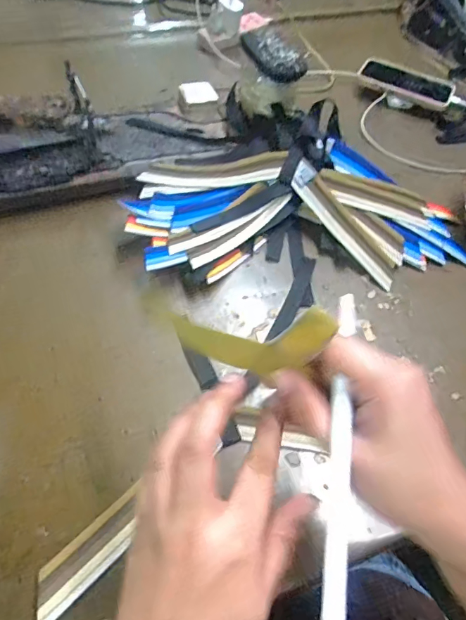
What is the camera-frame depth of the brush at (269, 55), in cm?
51.6
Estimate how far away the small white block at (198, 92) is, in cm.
59.4
